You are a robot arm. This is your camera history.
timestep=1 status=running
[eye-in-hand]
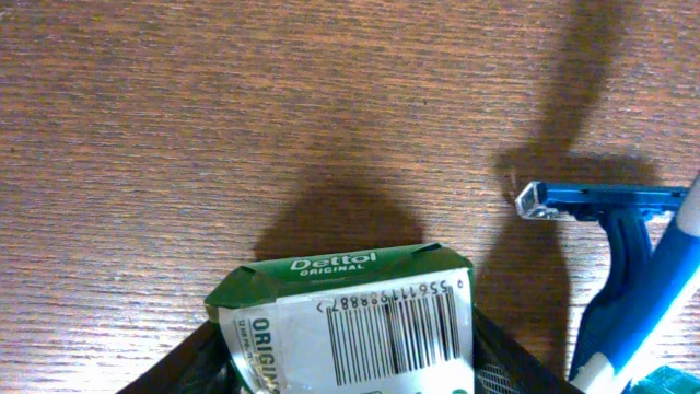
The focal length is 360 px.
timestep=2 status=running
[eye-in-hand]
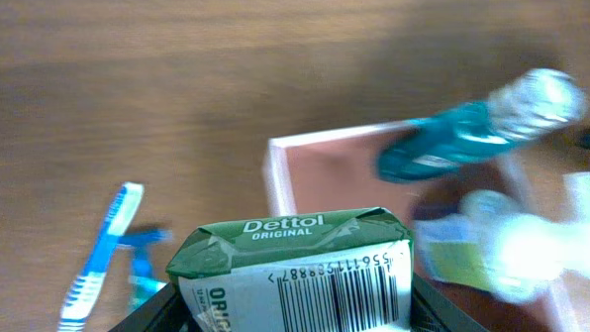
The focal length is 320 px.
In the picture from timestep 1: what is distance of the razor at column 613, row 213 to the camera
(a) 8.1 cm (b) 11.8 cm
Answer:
a
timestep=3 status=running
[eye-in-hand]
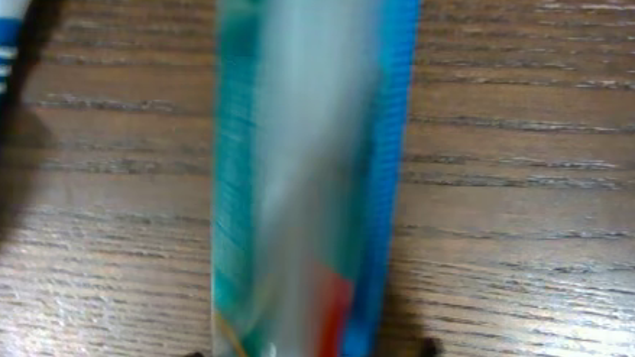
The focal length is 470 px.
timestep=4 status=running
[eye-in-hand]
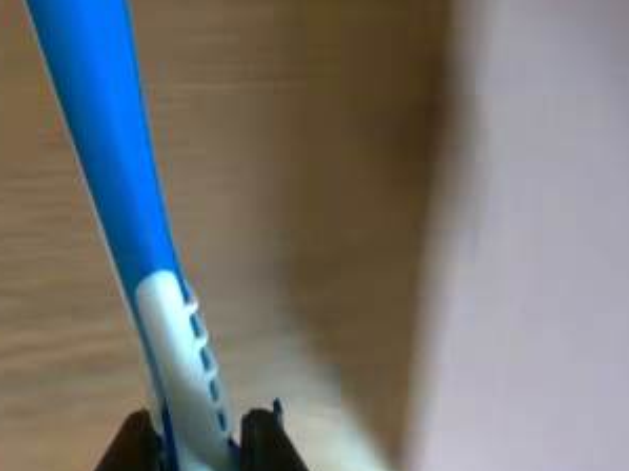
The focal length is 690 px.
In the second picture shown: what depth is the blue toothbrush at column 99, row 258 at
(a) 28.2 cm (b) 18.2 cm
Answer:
a
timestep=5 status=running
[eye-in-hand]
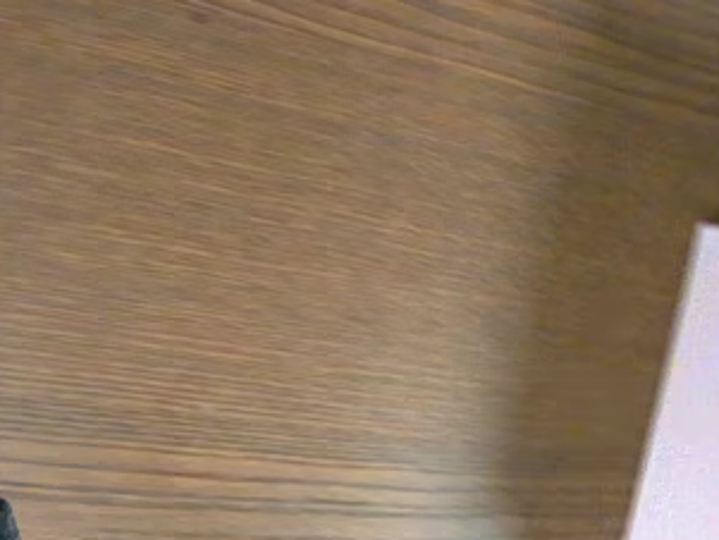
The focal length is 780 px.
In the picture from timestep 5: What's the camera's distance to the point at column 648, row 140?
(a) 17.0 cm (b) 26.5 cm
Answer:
b
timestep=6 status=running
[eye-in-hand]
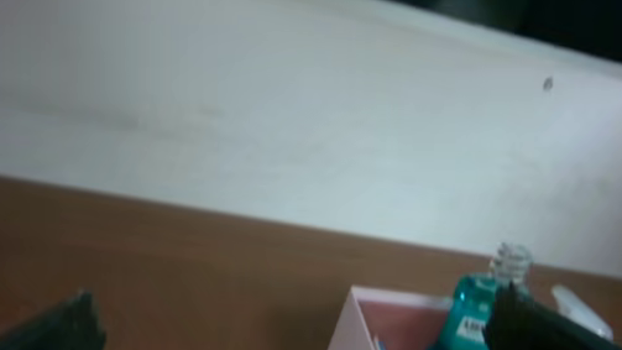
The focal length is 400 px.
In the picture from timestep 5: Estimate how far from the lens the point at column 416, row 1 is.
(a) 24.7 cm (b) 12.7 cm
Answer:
a
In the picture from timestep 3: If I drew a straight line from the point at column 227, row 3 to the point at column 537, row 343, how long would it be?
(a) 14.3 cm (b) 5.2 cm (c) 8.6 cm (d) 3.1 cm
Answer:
c
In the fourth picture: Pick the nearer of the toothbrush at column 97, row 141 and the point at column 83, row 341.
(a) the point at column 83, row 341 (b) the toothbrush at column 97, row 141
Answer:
b
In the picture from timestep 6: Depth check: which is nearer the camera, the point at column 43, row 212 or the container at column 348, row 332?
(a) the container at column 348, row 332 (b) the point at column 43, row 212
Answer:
a
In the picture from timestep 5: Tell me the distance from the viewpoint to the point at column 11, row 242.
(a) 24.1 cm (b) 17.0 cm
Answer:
a
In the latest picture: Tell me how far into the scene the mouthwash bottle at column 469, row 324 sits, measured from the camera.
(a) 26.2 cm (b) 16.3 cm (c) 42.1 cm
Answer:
c
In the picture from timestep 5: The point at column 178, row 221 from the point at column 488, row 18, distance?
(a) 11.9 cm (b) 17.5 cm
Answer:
a
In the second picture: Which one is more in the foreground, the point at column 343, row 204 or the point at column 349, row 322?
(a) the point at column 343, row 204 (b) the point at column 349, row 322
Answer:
b
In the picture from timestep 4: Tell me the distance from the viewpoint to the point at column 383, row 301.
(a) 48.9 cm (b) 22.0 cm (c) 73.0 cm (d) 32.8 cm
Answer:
b
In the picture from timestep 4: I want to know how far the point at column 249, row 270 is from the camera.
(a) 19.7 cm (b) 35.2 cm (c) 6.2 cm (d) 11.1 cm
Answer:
a
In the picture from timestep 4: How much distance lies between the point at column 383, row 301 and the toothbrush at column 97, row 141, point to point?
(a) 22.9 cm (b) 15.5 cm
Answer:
b
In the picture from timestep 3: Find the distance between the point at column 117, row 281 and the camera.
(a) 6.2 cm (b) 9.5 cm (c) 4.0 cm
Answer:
b
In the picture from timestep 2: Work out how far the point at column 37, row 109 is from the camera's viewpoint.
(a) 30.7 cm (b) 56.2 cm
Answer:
a
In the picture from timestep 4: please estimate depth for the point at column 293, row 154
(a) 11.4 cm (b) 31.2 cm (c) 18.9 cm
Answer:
c
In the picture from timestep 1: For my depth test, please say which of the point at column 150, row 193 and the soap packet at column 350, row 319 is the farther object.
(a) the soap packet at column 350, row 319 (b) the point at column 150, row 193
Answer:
b
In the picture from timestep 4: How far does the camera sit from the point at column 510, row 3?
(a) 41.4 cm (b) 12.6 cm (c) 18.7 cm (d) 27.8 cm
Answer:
c
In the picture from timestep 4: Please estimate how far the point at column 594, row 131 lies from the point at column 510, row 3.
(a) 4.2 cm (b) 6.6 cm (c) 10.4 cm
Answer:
a
